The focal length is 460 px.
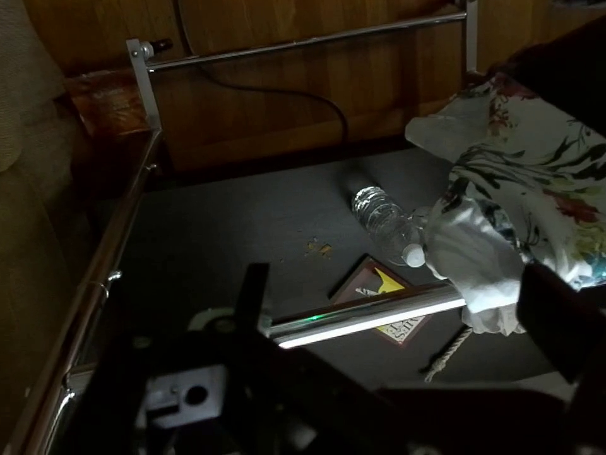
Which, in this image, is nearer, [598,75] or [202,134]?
[598,75]

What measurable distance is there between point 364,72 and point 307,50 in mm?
147

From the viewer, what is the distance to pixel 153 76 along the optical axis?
1.01 m

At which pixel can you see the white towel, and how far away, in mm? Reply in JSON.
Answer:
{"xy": [567, 182], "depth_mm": 403}

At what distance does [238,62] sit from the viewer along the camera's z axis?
3.375ft

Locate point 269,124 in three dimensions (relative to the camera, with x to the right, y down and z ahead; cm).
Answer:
(-8.0, -24.6, 110.4)

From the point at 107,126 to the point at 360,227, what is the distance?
621 mm

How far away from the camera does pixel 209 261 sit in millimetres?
767

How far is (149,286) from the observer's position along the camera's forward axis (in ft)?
2.53

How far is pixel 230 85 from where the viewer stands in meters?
1.05

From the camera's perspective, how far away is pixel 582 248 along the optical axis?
1.089ft

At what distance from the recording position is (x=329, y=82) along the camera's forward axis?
3.569 ft

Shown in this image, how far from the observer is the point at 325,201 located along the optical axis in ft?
2.47

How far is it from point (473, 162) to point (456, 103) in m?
0.23

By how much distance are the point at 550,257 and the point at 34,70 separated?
0.88 metres

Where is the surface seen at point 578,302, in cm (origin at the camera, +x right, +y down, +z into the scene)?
(7.7, 2.1, 12.9)

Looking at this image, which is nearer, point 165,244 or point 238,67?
point 165,244
